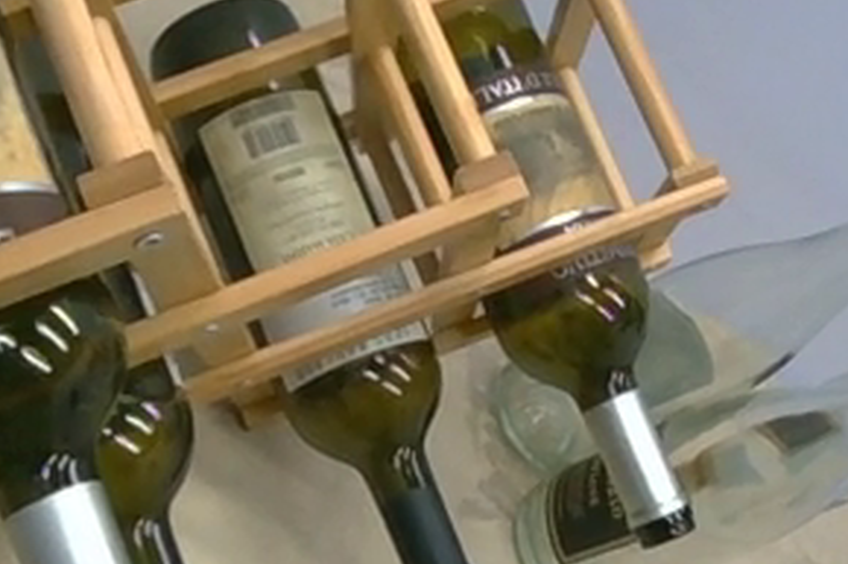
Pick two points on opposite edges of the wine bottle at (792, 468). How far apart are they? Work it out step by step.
Physical size ≈ 6.9 cm
Edges: (764, 394), (812, 519)
Size in the image = √((812 − 764)² + (519 − 394)²) = 134 px
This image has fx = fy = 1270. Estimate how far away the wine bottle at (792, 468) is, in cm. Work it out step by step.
Depth = focal length × physical size ÷ size in the image = 1270 × 6.9 ÷ 134 = 65.4 cm
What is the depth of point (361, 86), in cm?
57.9
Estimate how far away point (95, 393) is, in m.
0.36
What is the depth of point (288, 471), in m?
0.64
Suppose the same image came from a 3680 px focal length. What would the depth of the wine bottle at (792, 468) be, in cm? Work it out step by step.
Depth = focal length × physical size ÷ size in the image = 3680 × 6.9 ÷ 134 = 189.5 cm
